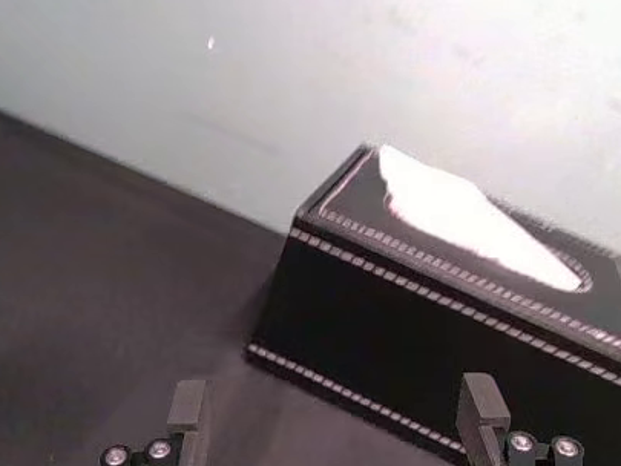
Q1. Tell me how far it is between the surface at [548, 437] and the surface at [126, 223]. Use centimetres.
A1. 28.2 cm

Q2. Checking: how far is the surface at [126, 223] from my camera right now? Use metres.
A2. 0.400 m

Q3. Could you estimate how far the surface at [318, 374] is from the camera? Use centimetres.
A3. 30.8 cm

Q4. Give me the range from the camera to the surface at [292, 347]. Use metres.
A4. 0.307 m

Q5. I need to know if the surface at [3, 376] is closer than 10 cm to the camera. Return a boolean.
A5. false

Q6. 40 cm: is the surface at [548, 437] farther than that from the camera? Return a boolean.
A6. false

